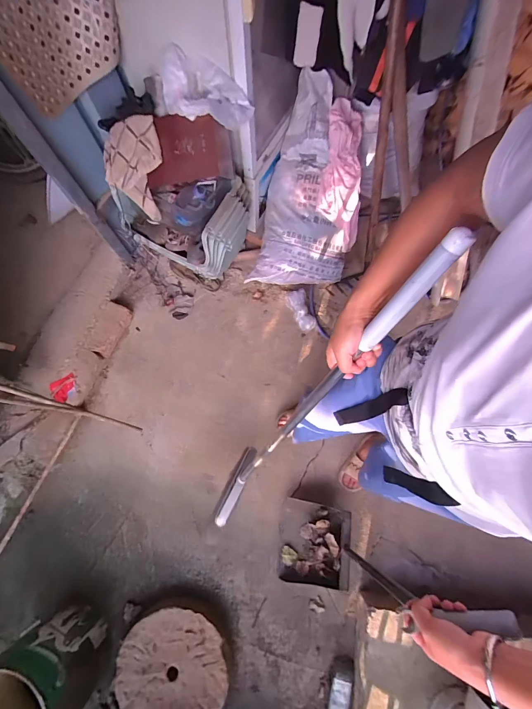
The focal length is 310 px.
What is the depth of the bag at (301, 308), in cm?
142.6
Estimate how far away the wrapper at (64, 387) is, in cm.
130.4
